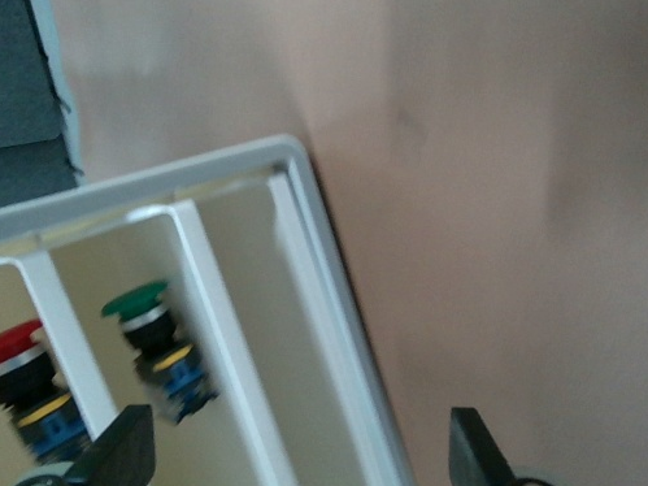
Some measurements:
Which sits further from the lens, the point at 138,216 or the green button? The green button, by depth.
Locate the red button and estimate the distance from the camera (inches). 17,369, 9.7 inches
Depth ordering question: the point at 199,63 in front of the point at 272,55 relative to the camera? no
